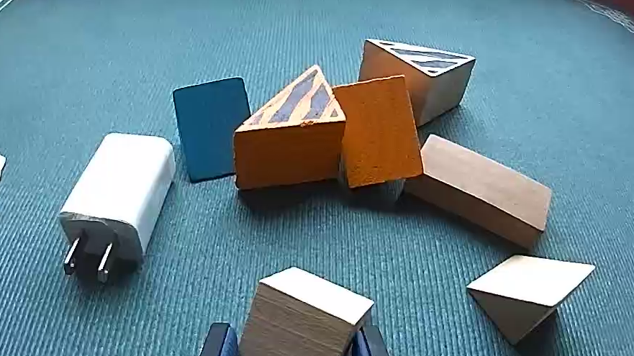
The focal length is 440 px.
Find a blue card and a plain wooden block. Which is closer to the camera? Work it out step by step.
Blue card: at (212, 129), depth ≈ 17.4 cm
Plain wooden block: at (304, 342), depth ≈ 11.9 cm
Depths: 11.9 < 17.4
Closer: plain wooden block
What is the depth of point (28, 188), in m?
0.17
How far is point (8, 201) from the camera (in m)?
0.16
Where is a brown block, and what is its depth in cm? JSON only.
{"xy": [486, 191], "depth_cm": 16.2}
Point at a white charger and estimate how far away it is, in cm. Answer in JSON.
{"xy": [122, 198], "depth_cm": 14.0}
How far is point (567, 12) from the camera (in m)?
0.37
